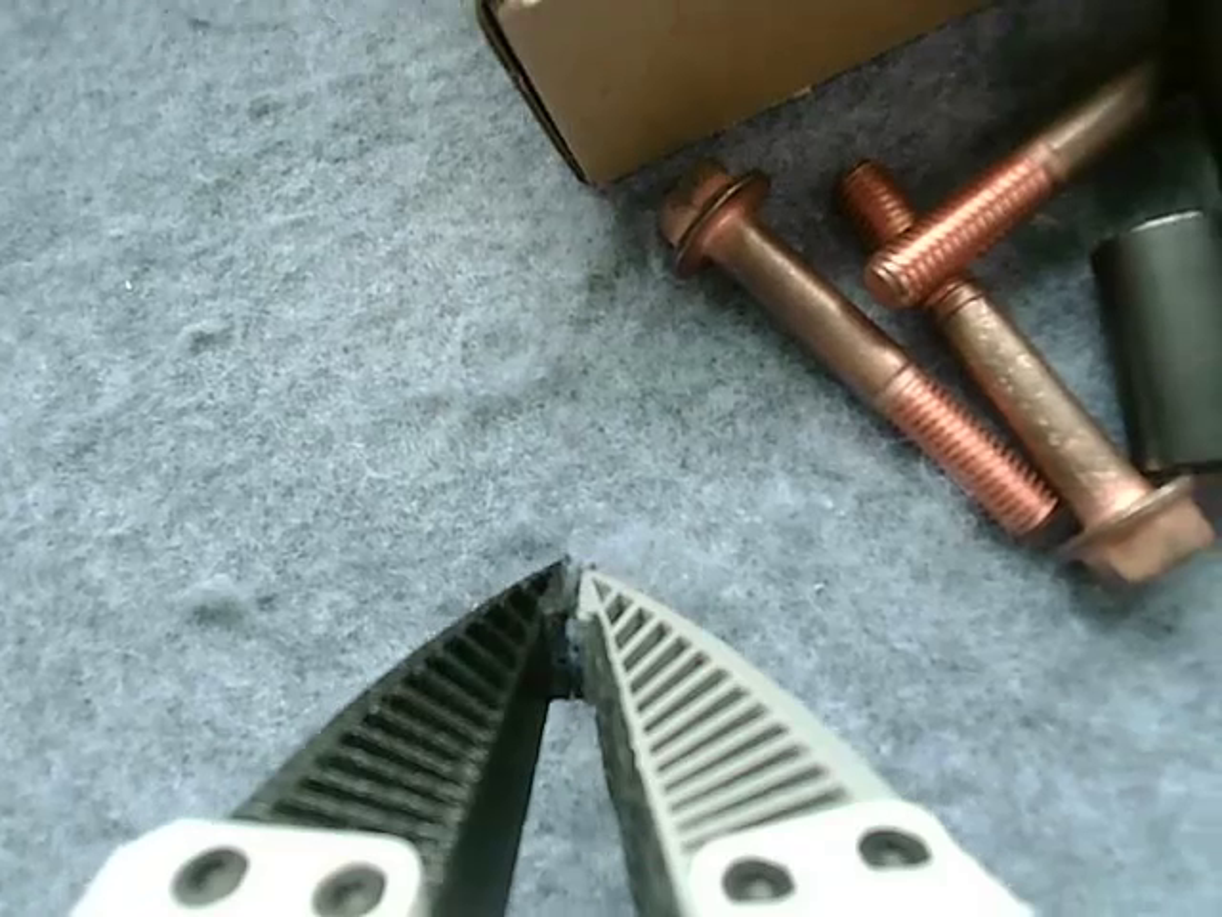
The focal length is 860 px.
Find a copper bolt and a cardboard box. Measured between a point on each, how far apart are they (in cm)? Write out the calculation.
Copper bolt: pixel (711, 224), depth ≈ 13.6 cm
Cardboard box: pixel (625, 81), depth ≈ 12.3 cm
Offset in the image plane ≈ 2.2 cm
Depth offset = 13.6 - 12.3 = 1.3 cm
Straight-line distance = √(offset in the image plane² + depth offset²) = √(2.2² + 1.3²) = 2.6 cm
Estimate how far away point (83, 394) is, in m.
0.175
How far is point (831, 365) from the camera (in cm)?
13.5
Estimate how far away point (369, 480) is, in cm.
15.6
